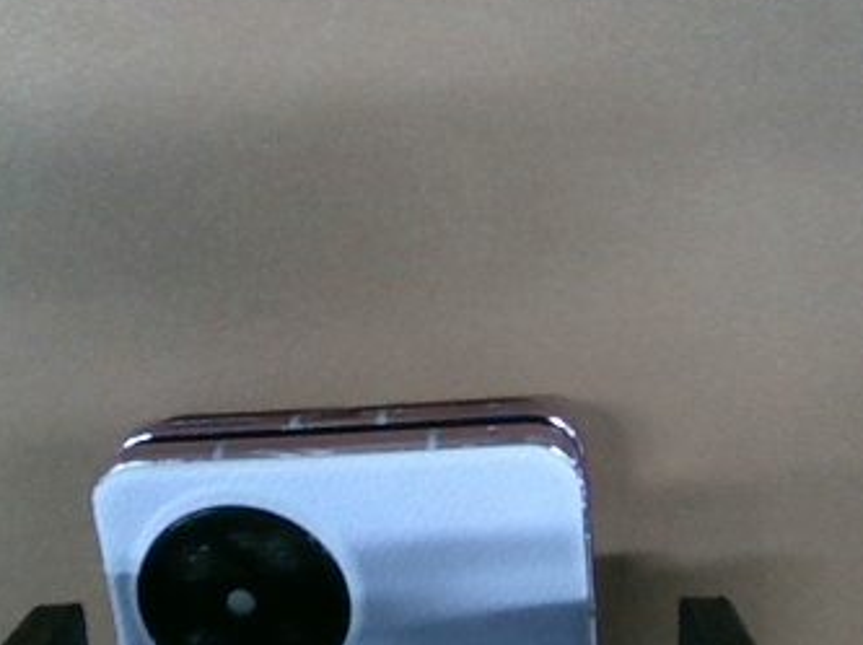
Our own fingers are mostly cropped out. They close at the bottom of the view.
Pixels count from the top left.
- Hey, is the lavender phone @ (395, 628) within 0.9 centimetres of your fingertips right now?
- Nope
